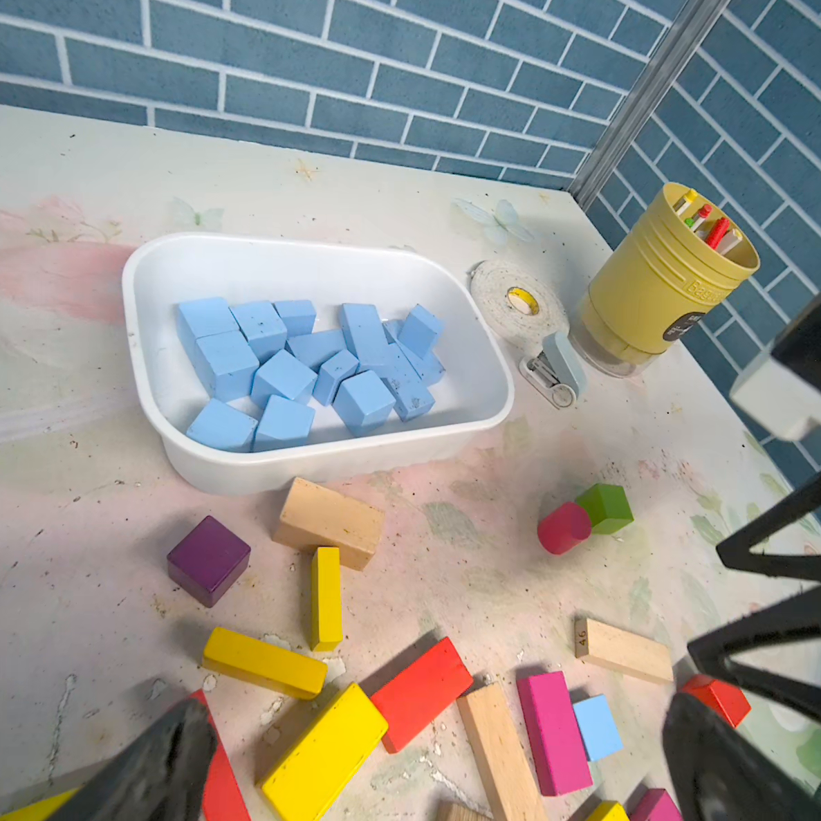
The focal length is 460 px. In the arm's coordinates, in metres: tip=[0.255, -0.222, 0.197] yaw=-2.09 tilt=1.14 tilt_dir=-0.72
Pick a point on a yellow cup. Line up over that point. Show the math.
Yellow cup: pixel (664, 279)
Where the gripper would land: (292, 755)
Gap right in the image: about 0.264 m
Gap up in the image: about 0.354 m
Image right, in the arm's axes = (cos(yaw), sin(yaw)) = (cos(-2.09), sin(-2.09)) = (-0.496, -0.868)
Image up, in the arm's axes = (-sin(yaw), cos(yaw)) = (0.868, -0.496)
Move = gap right * image right + gap up * image up = 0.264 * (-0.496, -0.868) + 0.354 * (0.868, -0.496) = (0.176, -0.405) m
Goal = tip + move = (0.255, -0.222) + (0.176, -0.405) = (0.431, -0.627) m
Distance to move = sqrt(0.176^2 + (-0.405)^2) = 0.442 m
Already lined up (within 0.02 m)? 0.442 >= 0.02, so no
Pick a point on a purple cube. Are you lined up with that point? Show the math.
Purple cube: pixel (207, 559)
Where the gripper would land: (292, 755)
Gap right in the image: about -0.056 m
Gap up in the image: about 0.078 m
Image right, in the arm's axes = (cos(yaw), sin(yaw)) = (cos(-2.09), sin(-2.09)) = (-0.496, -0.868)
Image up, in the arm's axes = (-sin(yaw), cos(yaw)) = (0.868, -0.496)
Move = gap right * image right + gap up * image up = -0.056 * (-0.496, -0.868) + 0.078 * (0.868, -0.496) = (0.095, 0.010) m
Goal = tip + move = (0.255, -0.222) + (0.095, 0.010) = (0.350, -0.212) m
Distance to move = sqrt(0.095^2 + 0.010^2) = 0.096 m
Lined up (within 0.02 m)? 0.096 >= 0.02, so no
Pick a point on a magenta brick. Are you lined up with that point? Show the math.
Magenta brick: pixel (543, 692)
Where the gripper would land: (292, 755)
Gap right in the image: about 0.149 m
Gap up in the image: about 0.035 m
Image right, in the arm's axes = (cos(yaw), sin(yaw)) = (cos(-2.09), sin(-2.09)) = (-0.496, -0.868)
Image up, in the arm's axes = (-sin(yaw), cos(yaw)) = (0.868, -0.496)
Move = gap right * image right + gap up * image up = 0.149 * (-0.496, -0.868) + 0.035 * (0.868, -0.496) = (-0.044, -0.147) m
Goal = tip + move = (0.255, -0.222) + (-0.044, -0.147) = (0.211, -0.369) m
Distance to move = sqrt((-0.044)^2 + (-0.147)^2) = 0.153 m
Lined up (within 0.02 m)? 0.153 >= 0.02, so no
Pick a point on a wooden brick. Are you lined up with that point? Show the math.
Wooden brick: pixel (322, 519)
Where the gripper would land: (292, 755)
Gap right in the image: about -0.002 m
Gap up in the image: about 0.109 m
Image right, in the arm's axes = (cos(yaw), sin(yaw)) = (cos(-2.09), sin(-2.09)) = (-0.496, -0.868)
Image up, in the arm's axes = (-sin(yaw), cos(yaw)) = (0.868, -0.496)
Move = gap right * image right + gap up * image up = -0.002 * (-0.496, -0.868) + 0.109 * (0.868, -0.496) = (0.096, -0.052) m
Goal = tip + move = (0.255, -0.222) + (0.096, -0.052) = (0.351, -0.274) m
Distance to move = sqrt(0.096^2 + (-0.052)^2) = 0.109 m
Lined up (within 0.02 m)? 0.109 >= 0.02, so no
